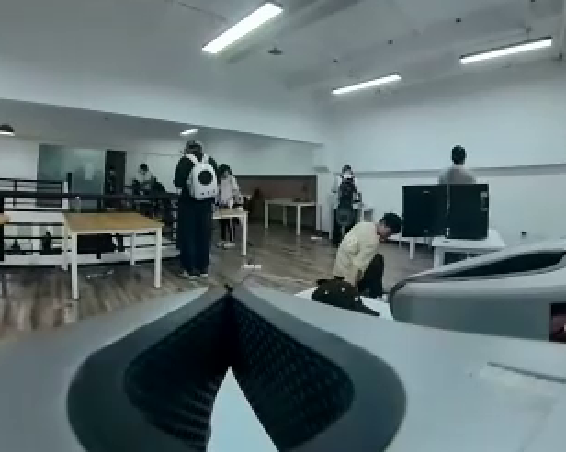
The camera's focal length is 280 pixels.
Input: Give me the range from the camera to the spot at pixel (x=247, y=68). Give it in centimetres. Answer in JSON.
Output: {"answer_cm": 447.7}
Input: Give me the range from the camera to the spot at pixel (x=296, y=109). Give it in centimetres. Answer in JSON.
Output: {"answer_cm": 549.1}
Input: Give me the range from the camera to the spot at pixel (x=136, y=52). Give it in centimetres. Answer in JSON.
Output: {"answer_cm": 304.5}
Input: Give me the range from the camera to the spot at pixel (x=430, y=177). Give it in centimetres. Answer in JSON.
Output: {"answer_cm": 483.6}
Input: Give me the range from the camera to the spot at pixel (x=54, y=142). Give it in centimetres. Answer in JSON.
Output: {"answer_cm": 469.6}
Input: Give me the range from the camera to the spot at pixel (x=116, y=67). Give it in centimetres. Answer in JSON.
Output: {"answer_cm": 289.5}
